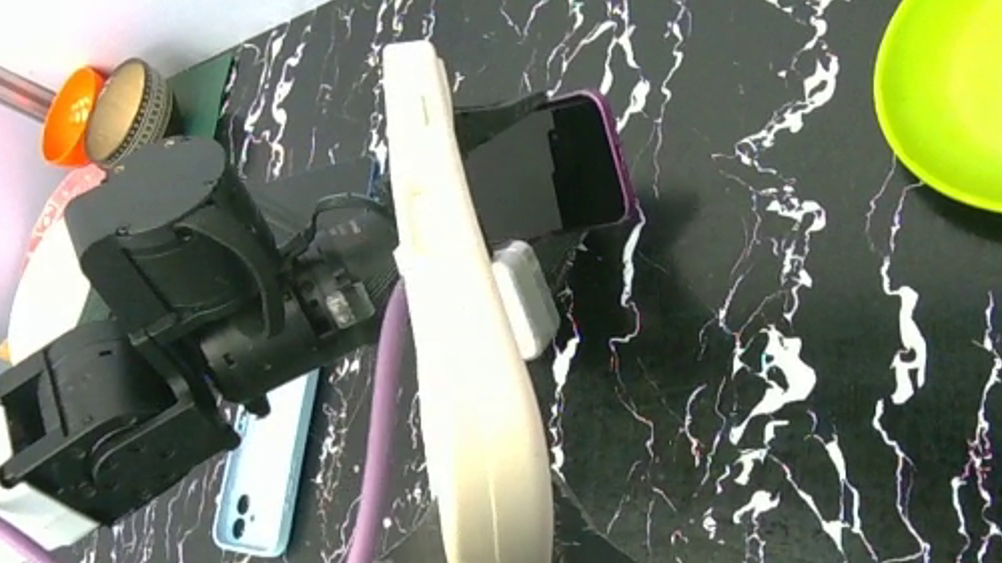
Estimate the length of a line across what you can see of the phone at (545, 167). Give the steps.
Physical span ≈ 6.0 cm
Edges: (532, 113), (561, 230)
Span in the image = √((561 − 532)² + (230 − 113)²) = 121 px
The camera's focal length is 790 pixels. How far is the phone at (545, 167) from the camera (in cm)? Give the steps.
Depth = focal length × physical span / span in the image = 790 × 6.0 / 121 = 39.2 cm
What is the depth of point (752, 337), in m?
0.379
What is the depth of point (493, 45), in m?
0.547
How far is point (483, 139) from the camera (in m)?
0.366
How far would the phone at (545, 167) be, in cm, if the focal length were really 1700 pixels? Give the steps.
Depth = focal length × physical span / span in the image = 1700 × 6.0 / 121 = 84.3 cm
